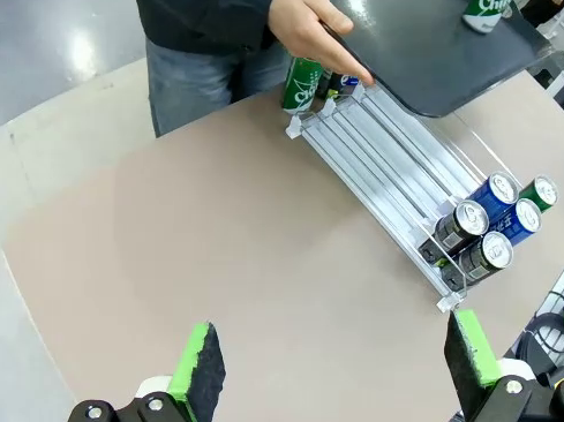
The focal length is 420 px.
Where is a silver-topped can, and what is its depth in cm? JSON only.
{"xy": [467, 221], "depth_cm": 52.1}
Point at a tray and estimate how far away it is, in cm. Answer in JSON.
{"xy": [406, 0], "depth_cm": 55.1}
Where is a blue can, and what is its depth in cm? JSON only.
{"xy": [521, 221], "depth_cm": 52.3}
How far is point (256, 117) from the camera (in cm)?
67.3
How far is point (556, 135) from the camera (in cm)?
87.1
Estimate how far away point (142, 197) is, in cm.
56.5
